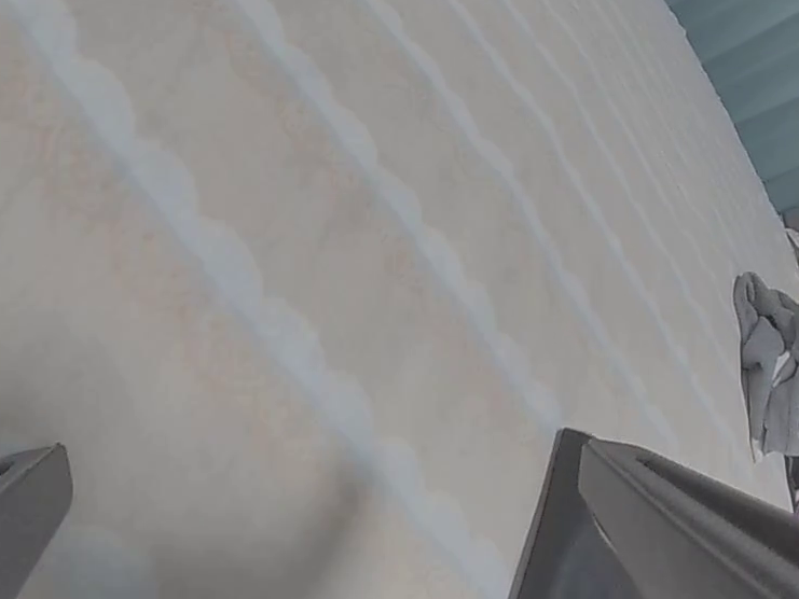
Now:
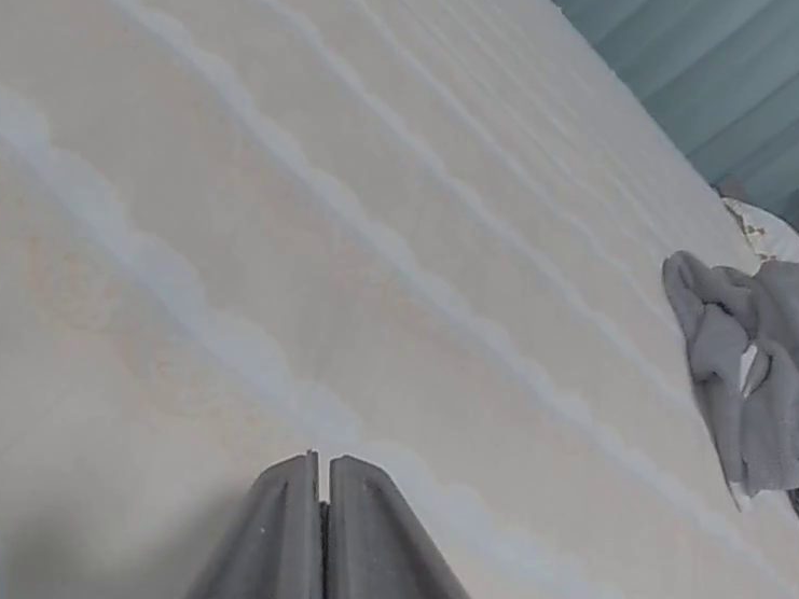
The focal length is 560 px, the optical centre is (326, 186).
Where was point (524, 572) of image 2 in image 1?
[660, 431]
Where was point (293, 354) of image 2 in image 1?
[591, 298]
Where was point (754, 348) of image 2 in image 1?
[787, 354]
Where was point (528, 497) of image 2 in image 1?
[663, 395]
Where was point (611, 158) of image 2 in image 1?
[710, 189]
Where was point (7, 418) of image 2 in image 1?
[524, 313]
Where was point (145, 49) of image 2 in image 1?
[522, 117]
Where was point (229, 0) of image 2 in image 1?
[540, 75]
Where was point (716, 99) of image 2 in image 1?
out of view
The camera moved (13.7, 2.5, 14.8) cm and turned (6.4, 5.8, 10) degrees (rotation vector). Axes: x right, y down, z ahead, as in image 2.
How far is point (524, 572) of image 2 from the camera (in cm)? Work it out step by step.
In image 1: (660, 431)
Lens distortion: too large to triangulate
Depth ≈ 14.9 cm
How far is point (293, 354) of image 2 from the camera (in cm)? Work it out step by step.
In image 1: (591, 298)
Lens distortion: too large to triangulate
Depth ≈ 14.7 cm
